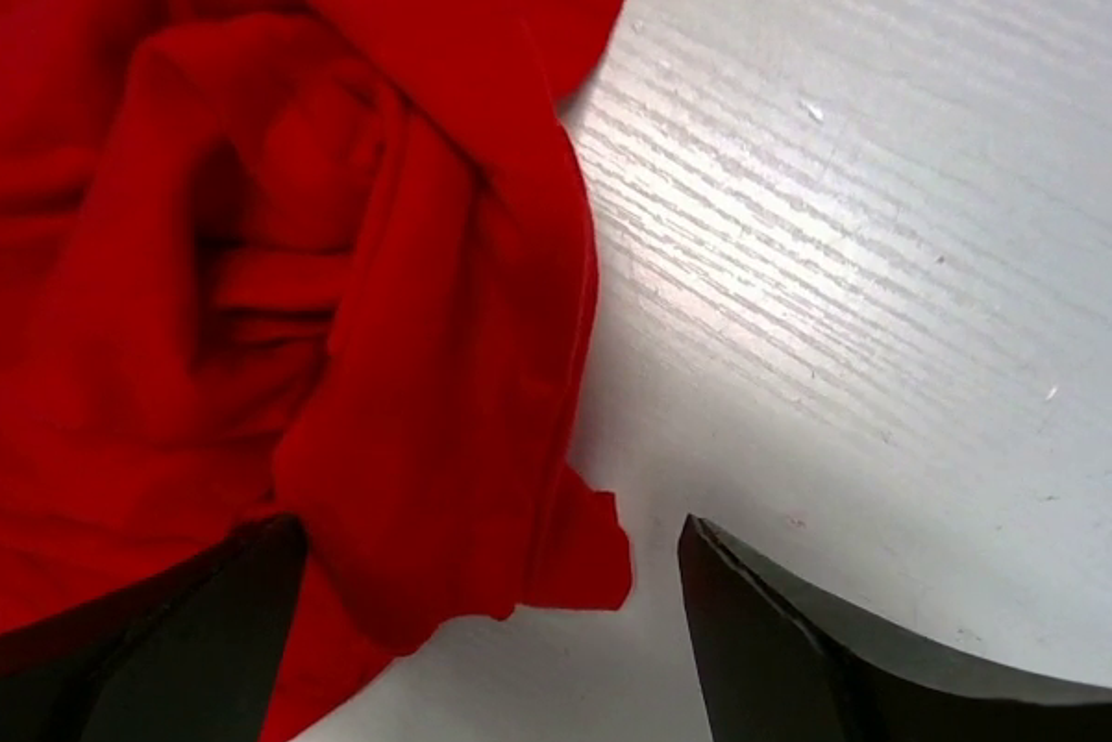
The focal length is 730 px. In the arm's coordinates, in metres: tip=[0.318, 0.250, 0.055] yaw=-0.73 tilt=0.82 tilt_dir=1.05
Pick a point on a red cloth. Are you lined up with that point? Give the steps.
Red cloth: pixel (263, 263)
Going straight down, the gripper lands at: (496, 530)
Error right in the image ≈ -0.042 m
Error up in the image ≈ 0.053 m
Image right, in the arm's axes = (cos(yaw), sin(yaw)) = (cos(-0.73), sin(-0.73)) = (0.745, -0.667)
Image up, in the arm's axes = (-sin(yaw), cos(yaw)) = (0.667, 0.745)
Move = error right * image right + error up * image up = -0.042 * (0.745, -0.667) + 0.053 * (0.667, 0.745) = (0.004, 0.067) m
Target = tip + move = (0.318, 0.250) + (0.004, 0.067) = (0.322, 0.317) m
Distance to move = sqrt(0.004^2 + 0.067^2) = 0.067 m
Lined up (within 0.02 m)? 0.067 >= 0.02, so no
